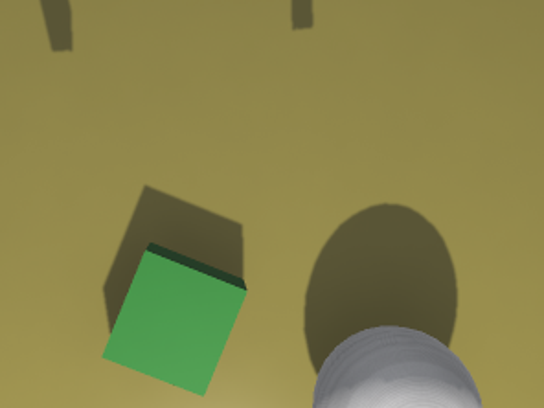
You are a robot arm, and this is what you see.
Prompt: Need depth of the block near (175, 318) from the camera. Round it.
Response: 0.25 metres

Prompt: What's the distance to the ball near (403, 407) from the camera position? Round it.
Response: 0.22 metres

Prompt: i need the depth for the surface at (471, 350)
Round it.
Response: 0.29 metres

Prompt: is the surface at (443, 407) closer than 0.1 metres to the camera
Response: no

